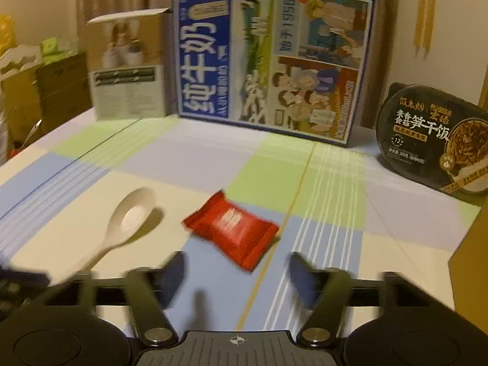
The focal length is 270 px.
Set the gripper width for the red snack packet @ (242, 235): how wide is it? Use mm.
35
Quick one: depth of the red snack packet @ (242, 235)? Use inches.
8.0
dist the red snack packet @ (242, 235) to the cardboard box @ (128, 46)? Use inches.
13.2
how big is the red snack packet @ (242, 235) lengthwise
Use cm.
6.2
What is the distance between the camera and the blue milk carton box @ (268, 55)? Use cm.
32.2
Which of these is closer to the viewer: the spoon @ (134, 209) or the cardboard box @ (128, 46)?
spoon
